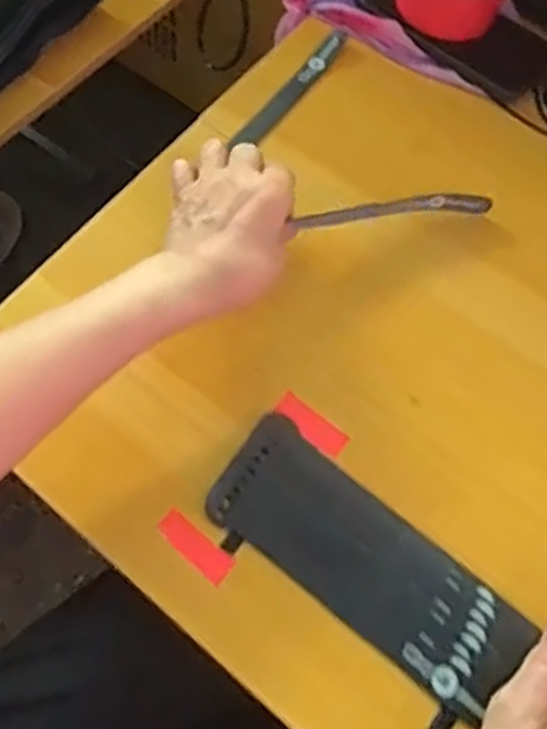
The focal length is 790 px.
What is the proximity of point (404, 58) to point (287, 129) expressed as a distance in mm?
127

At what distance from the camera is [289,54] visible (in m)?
0.662

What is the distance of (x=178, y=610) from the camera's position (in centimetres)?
47.8

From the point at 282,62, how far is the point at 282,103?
0.150 feet

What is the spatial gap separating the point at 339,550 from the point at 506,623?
94mm

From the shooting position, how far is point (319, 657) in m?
0.479

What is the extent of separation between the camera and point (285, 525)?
0.496 metres

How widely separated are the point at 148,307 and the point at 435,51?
0.387 metres

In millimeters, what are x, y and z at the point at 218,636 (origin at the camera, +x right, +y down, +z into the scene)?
(-34, 149, 477)

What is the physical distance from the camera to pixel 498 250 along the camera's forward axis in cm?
61.0

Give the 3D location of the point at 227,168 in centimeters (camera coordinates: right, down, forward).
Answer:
(-2.9, -12.8, 50.1)

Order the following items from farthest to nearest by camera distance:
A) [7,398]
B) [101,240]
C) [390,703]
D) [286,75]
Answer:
[286,75] > [101,240] > [390,703] > [7,398]

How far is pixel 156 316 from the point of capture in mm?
454

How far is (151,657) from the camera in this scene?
51.4 centimetres

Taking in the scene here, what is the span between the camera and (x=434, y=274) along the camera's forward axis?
1.948ft

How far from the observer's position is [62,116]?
121.3cm

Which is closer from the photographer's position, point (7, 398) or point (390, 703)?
point (7, 398)

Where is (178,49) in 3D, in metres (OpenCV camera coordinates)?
(-0.153, -0.515, 1.218)

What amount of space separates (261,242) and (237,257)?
1.9 cm

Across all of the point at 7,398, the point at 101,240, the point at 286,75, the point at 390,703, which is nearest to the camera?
the point at 7,398

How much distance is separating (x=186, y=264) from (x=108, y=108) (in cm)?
87.1

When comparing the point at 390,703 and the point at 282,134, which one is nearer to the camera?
the point at 390,703

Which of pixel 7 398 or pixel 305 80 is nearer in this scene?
pixel 7 398
